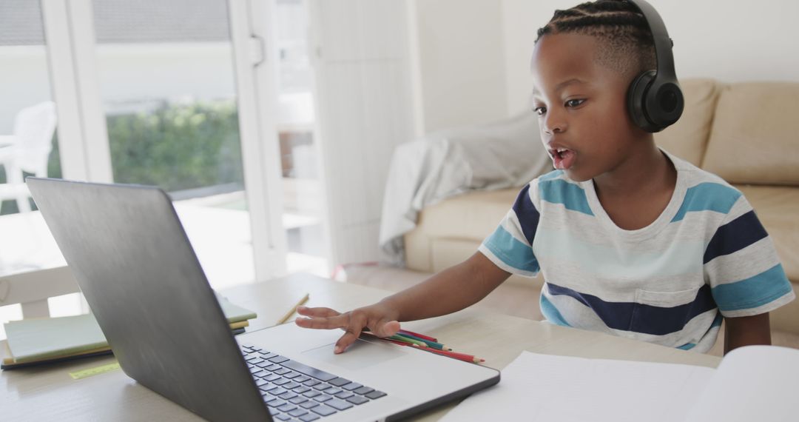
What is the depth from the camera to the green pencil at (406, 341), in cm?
73.5
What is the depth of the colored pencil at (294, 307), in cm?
93.1
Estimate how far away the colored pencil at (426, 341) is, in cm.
73.0
